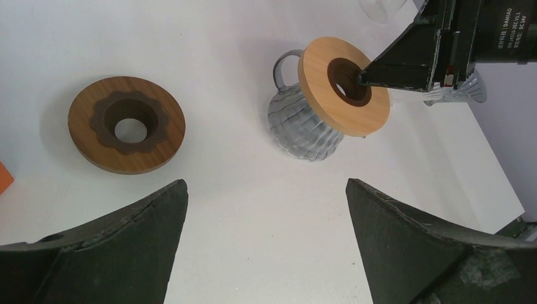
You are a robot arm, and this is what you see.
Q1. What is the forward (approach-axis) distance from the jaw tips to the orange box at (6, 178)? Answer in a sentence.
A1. The remaining forward travel before the fingers are even with the orange box at (6, 178) is 1.5 inches.

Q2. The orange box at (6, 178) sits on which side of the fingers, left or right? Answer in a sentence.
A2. For alignment with the orange box at (6, 178), the direction of travel is left.

